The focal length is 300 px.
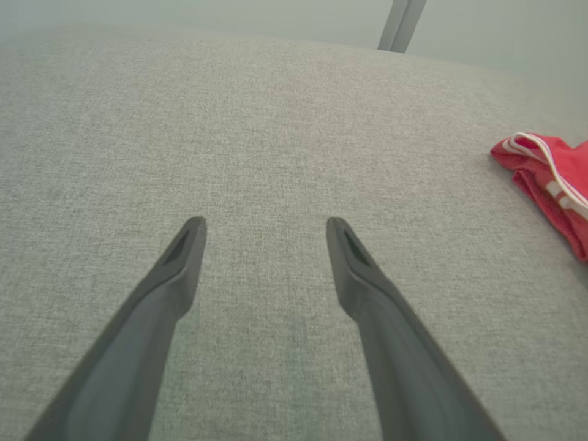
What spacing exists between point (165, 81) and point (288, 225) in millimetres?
167

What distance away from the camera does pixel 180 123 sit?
0.197m

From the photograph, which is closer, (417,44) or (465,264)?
(465,264)

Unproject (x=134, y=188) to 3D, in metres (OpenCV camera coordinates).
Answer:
(-0.087, -0.017, 0.156)

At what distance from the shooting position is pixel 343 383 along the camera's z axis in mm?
126

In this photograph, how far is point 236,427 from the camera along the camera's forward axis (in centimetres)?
11.0

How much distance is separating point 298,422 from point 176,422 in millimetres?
45

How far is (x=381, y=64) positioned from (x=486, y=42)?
0.569 metres

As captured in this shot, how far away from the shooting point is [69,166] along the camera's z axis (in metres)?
0.157

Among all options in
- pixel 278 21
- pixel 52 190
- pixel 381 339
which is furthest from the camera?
pixel 278 21

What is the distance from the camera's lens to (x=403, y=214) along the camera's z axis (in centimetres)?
18.2

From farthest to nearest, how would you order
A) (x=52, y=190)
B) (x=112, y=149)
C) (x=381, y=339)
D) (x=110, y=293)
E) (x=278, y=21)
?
(x=278, y=21)
(x=112, y=149)
(x=52, y=190)
(x=110, y=293)
(x=381, y=339)

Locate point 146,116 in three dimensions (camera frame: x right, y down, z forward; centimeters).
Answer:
(-10.2, -7.2, 19.6)

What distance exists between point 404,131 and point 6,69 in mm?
324

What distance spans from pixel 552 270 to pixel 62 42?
41.9 centimetres

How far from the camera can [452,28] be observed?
67.5 cm

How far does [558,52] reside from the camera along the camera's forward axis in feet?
2.463

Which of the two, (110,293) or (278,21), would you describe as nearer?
(110,293)

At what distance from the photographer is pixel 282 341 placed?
12.9cm

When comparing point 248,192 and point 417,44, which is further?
point 417,44

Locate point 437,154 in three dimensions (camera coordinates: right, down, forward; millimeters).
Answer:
(101, -47, 225)

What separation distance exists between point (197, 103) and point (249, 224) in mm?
117

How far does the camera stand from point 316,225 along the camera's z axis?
0.165 metres
